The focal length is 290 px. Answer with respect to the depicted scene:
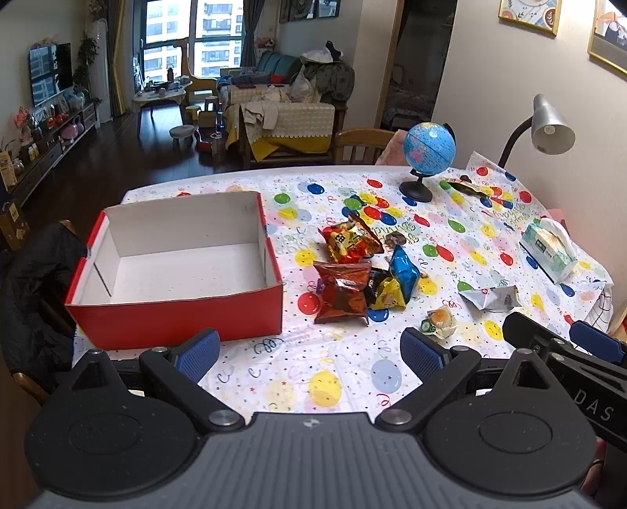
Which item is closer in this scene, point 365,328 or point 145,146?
point 365,328

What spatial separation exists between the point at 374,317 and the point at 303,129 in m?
1.95

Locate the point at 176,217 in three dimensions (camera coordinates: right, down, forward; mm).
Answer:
(-227, -73, 456)

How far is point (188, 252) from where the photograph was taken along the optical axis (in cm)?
49.6

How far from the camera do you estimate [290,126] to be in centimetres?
200.5

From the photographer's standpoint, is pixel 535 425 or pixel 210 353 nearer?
pixel 535 425

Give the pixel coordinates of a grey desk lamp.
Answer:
(552,126)

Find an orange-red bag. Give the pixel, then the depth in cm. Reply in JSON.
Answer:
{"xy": [349, 241], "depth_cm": 49.1}

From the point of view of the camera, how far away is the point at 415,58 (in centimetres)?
375.7

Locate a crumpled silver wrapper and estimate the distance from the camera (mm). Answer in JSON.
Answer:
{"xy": [491, 298], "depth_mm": 442}

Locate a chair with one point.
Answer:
[30, 386]

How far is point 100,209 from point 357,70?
2.23 m

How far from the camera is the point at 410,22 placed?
3.51 metres

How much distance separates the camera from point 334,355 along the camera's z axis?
384 millimetres

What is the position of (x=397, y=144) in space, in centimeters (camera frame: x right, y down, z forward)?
(34.9, -47.1, 108.3)

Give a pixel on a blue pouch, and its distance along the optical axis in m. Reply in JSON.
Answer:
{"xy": [403, 274], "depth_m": 0.444}

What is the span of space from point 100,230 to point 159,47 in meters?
4.93

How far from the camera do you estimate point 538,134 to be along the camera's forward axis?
1.828 feet

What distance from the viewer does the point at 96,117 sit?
3.00 meters

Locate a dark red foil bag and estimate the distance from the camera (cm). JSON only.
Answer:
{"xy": [343, 291], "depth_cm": 40.2}

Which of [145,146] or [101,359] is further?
[145,146]

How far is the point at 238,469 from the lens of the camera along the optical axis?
43 mm

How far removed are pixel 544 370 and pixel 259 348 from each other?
1.157ft
